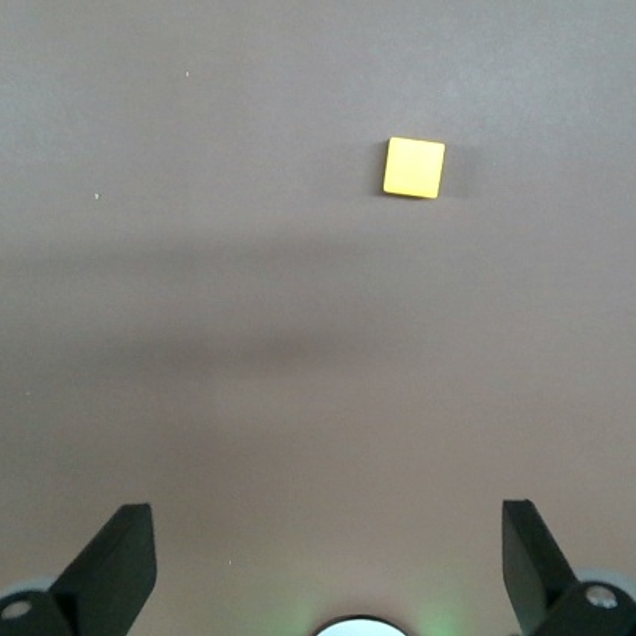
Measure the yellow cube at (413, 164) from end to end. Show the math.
Actual size: about 4.8 cm
Opposite edges: (410, 194), (417, 141)
Size in pixels = sqrt((417 - 410)^2 + (194 - 141)^2) = 53 px
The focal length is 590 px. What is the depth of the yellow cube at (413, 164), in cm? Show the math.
Depth = focal length * actual size / size in pixels = 590 * 4.8 / 53 = 53.4 cm
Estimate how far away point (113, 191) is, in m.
0.596
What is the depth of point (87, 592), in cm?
11.4
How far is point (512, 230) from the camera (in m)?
0.595
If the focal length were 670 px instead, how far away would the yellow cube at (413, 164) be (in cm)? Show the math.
Depth = focal length * actual size / size in pixels = 670 * 4.8 / 53 = 60.7 cm
